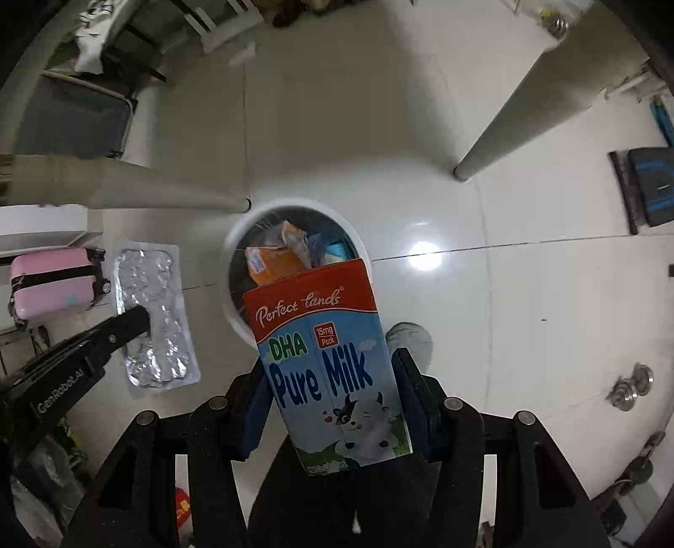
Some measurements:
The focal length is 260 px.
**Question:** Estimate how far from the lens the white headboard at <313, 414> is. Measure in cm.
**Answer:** This photo doesn't show any white headboard.

**Question:** How far does the camera sit from point <159, 157> (cm)?
**Answer:** 66.7cm, roughly.

**Question:** Where in the image do you see an orange wrapper, and how far from the camera (in cm)?
**Answer:** <274, 266>, 39.7cm

**Question:** How far does point <509, 316> lie from the point of view of this shot (cm)?
**Answer:** Looks like 54.4cm.

**Question:** Where in the image can you see a milk carton?
**Answer:** <333, 367>

